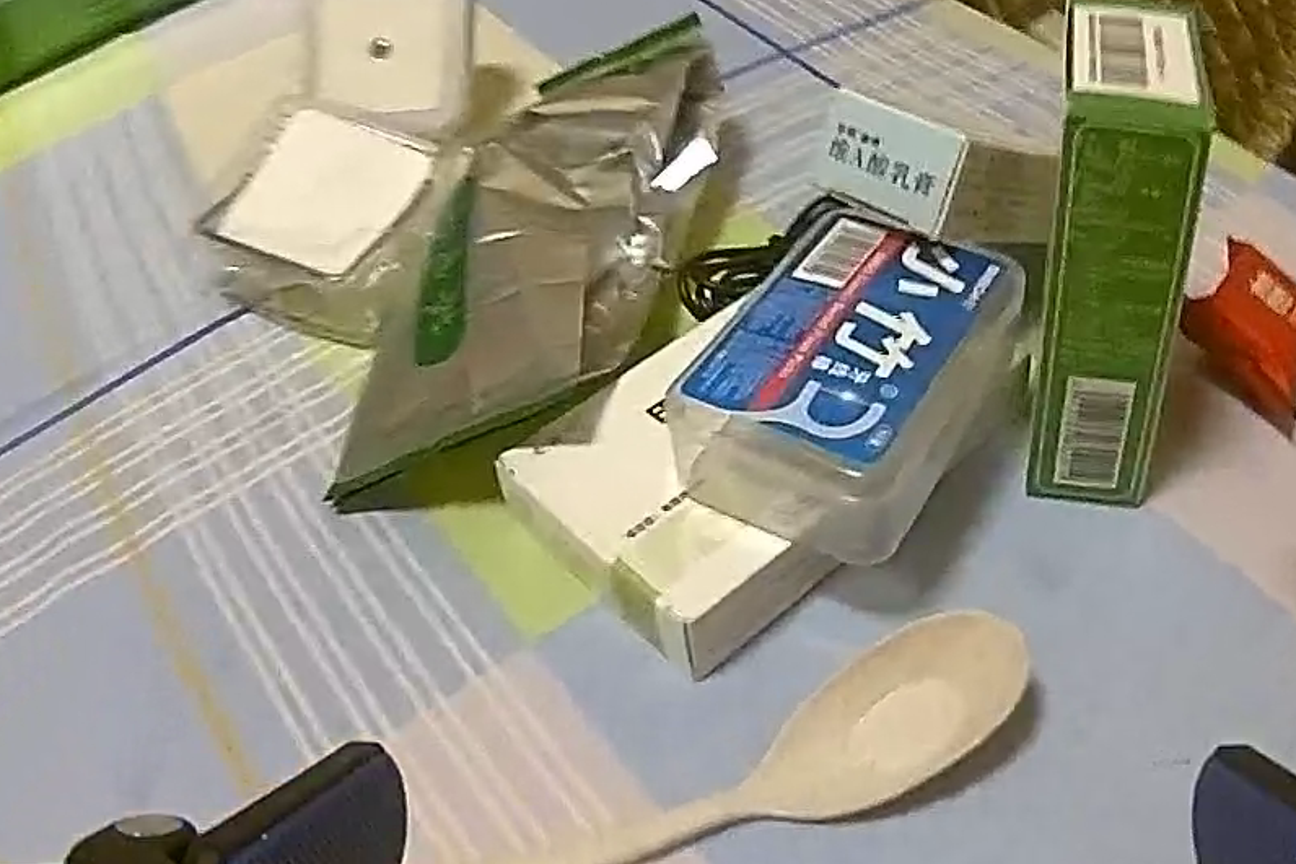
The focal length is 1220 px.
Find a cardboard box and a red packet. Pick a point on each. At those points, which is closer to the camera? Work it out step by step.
Cardboard box: pixel (1137, 119), depth ≈ 22.8 cm
Red packet: pixel (1264, 332), depth ≈ 32.6 cm
Comparison: 22.8 < 32.6
Closer: cardboard box
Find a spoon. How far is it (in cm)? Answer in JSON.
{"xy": [938, 685], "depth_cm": 25.5}
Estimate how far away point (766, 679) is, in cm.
27.7
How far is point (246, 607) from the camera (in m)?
0.29
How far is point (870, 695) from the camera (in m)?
0.26
